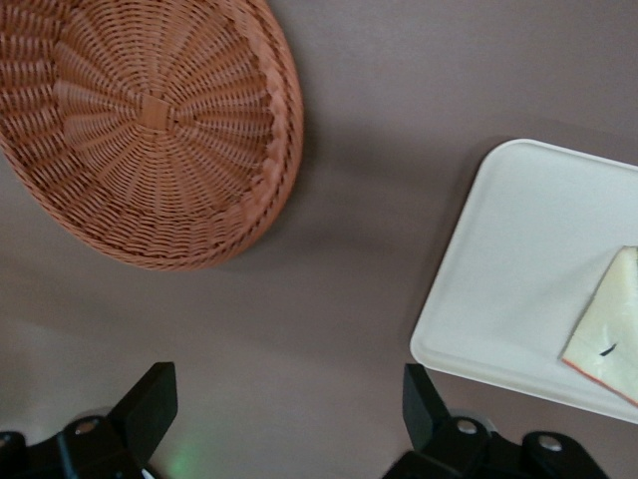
The camera sees the point at x=89, y=107 at a depth of 37.6 cm.
Seen from the camera, the point at x=31, y=436 lies at a depth of 62.3 cm.
Seen from the camera, the point at x=244, y=59 lies at a depth of 33.7 cm.
Given the point at x=271, y=199 and the point at x=140, y=247, the farther one from the lens is the point at x=140, y=247.
Of the point at x=476, y=355 and the point at x=300, y=439, the shallower in depth is the point at x=476, y=355.
